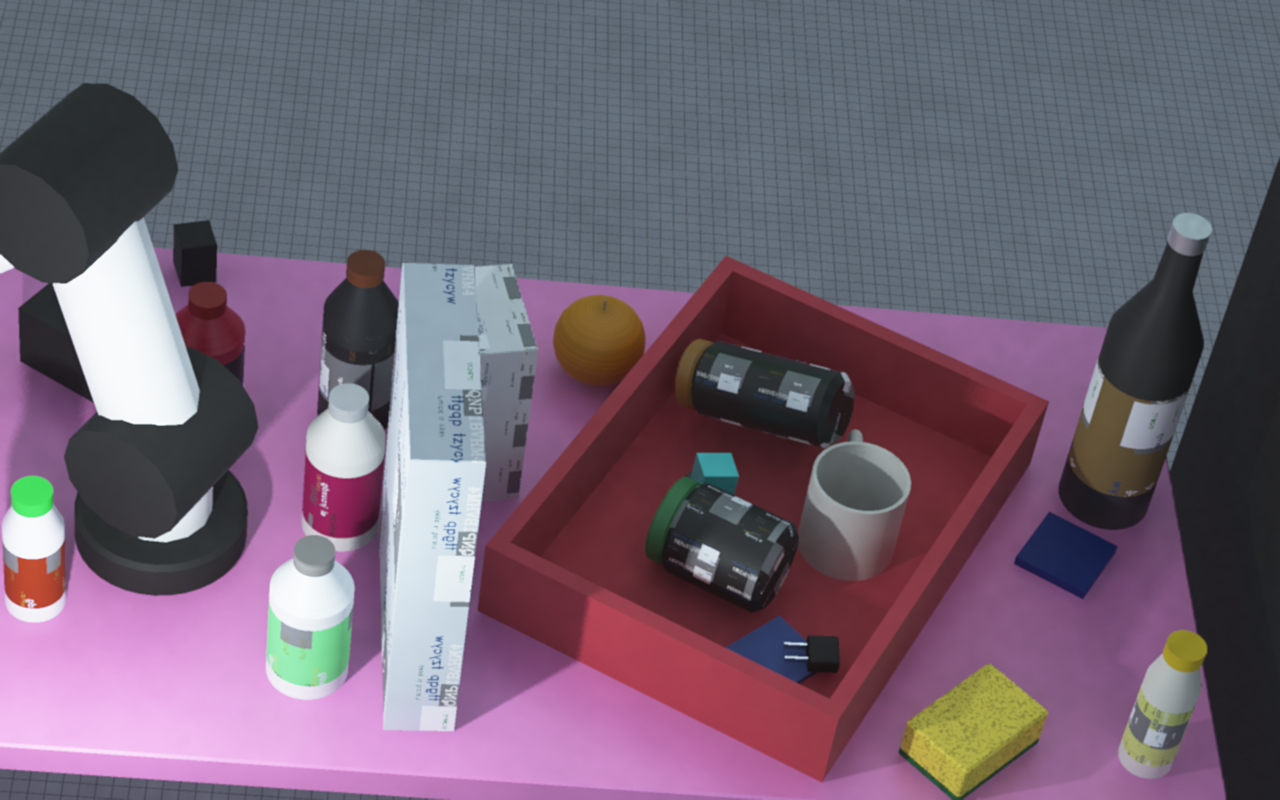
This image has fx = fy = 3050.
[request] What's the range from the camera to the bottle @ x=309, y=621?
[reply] 2.21 m
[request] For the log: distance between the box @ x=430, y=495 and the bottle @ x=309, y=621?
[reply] 0.19 m
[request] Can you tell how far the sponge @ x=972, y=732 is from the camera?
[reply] 2.28 m
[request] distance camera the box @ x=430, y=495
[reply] 2.08 m
